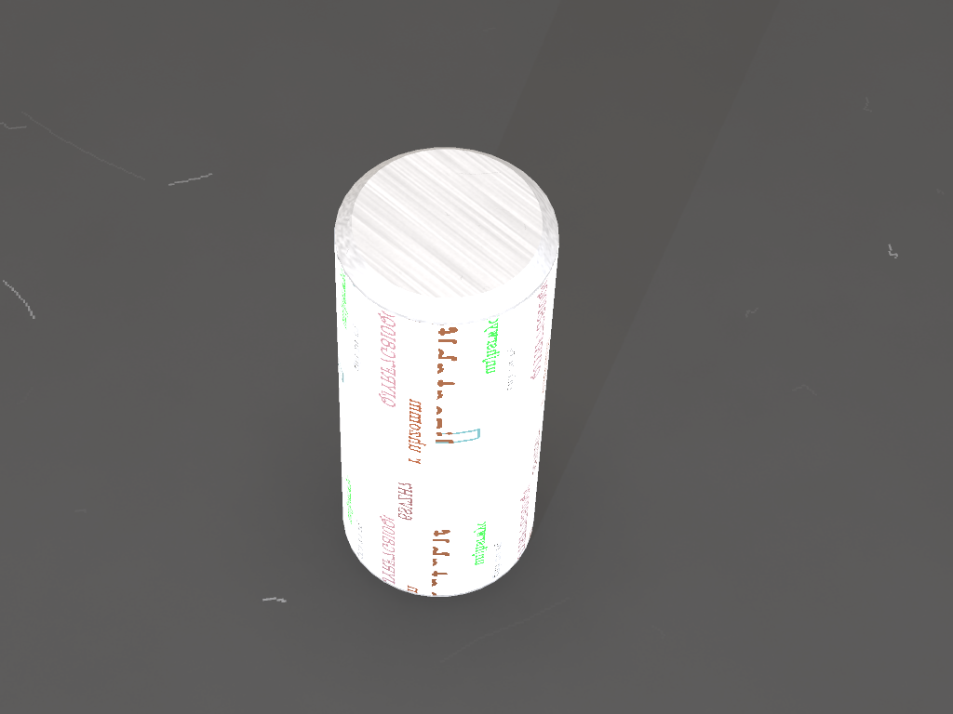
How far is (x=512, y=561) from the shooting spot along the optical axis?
0.657m

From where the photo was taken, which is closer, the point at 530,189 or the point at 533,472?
the point at 530,189

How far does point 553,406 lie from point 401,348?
0.140 metres

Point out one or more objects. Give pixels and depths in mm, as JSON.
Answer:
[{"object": "can", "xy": [442, 365], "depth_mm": 566}]

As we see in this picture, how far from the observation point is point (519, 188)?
0.571m

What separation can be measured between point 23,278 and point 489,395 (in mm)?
199

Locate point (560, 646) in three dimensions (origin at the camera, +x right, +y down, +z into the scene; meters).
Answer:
(0.023, 0.079, 0.651)

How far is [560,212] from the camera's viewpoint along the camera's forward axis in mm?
739

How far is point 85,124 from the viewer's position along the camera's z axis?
0.755 metres

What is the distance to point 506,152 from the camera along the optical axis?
0.753m

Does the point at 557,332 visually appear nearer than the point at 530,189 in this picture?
No

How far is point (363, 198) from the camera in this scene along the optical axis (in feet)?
1.861

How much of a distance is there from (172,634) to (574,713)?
11.1cm

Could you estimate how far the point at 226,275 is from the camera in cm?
72.1

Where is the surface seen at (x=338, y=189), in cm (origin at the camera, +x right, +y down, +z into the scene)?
(-4.3, -5.2, 74.2)

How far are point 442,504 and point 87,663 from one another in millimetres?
109

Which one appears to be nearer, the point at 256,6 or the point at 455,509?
the point at 455,509

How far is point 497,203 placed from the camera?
568mm
